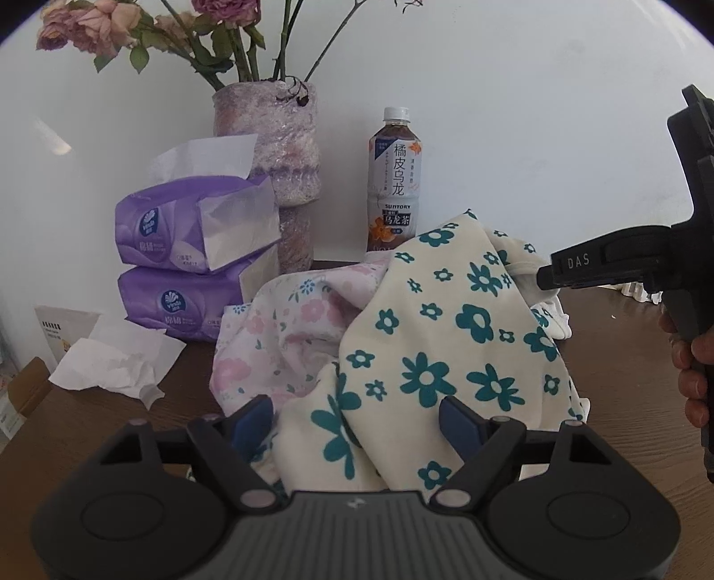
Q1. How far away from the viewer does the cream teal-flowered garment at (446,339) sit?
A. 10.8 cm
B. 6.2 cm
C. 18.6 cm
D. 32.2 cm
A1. C.

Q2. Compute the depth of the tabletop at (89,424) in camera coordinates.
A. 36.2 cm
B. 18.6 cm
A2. B.

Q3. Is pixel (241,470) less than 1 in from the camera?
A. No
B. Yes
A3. A.

